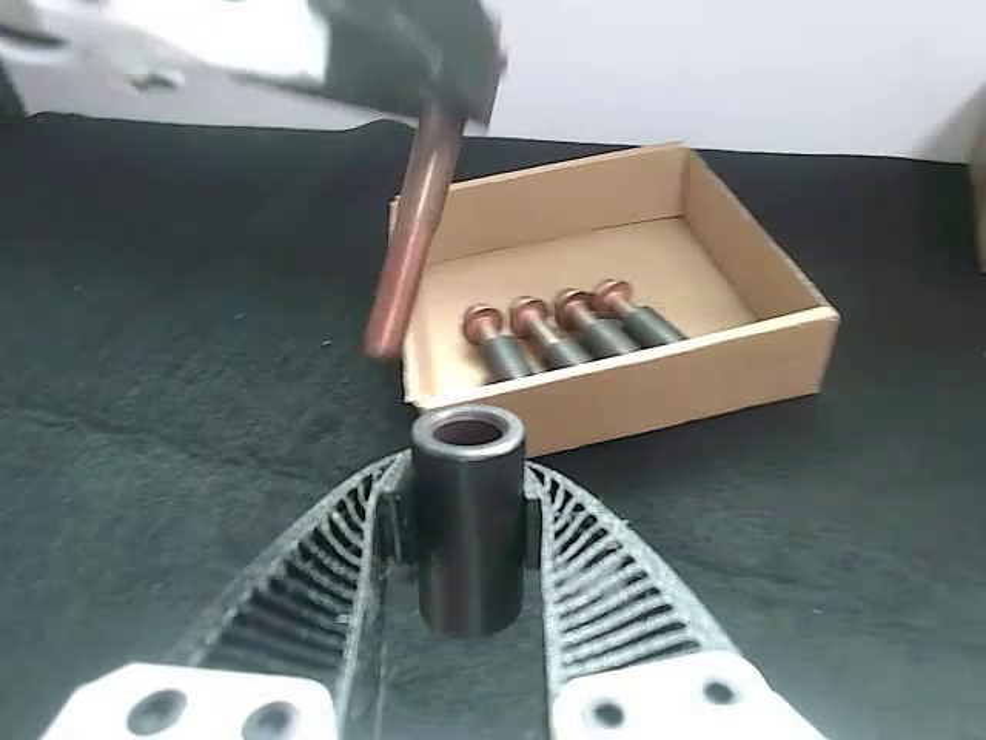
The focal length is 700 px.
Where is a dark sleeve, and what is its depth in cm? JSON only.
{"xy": [466, 532], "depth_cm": 12.1}
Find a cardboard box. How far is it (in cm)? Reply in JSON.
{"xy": [617, 393], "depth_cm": 26.0}
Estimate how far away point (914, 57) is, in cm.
37.9
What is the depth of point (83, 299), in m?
0.426
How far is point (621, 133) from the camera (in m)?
0.470
